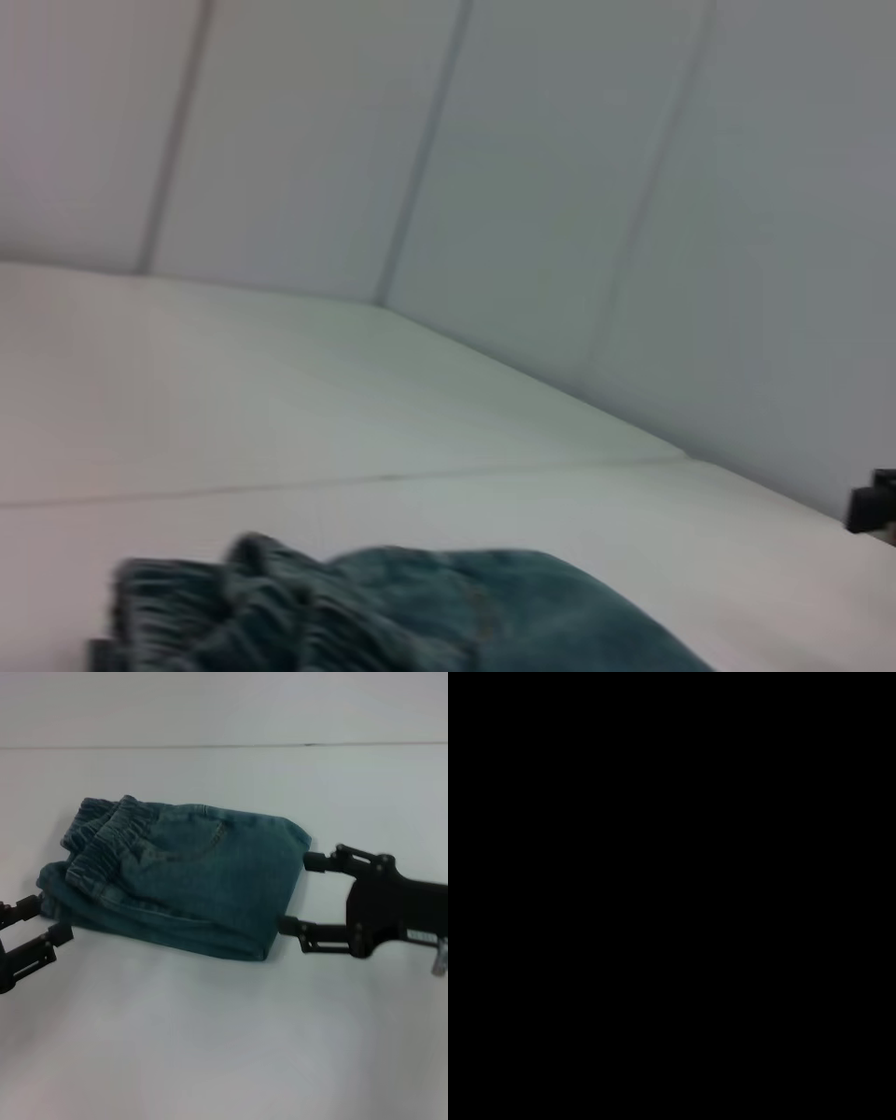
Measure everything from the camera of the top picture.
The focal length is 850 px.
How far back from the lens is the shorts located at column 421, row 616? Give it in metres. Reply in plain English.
In camera coordinates, the shorts located at column 421, row 616 has a depth of 0.386 m.
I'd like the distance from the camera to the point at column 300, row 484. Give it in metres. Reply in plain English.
Relative to the camera, the point at column 300, row 484 sits at a depth of 0.555 m.
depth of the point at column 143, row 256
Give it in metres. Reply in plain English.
The distance from the camera to the point at column 143, row 256 is 1.022 m.
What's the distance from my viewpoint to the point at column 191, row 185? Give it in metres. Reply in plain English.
The estimated depth of the point at column 191, row 185 from the camera is 1.028 m.
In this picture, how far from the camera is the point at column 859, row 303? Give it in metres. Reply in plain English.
The z-distance from the camera to the point at column 859, row 303 is 0.888 m.
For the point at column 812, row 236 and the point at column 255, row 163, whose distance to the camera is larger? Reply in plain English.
Seen from the camera, of the point at column 812, row 236 and the point at column 255, row 163 the further one is the point at column 255, row 163.
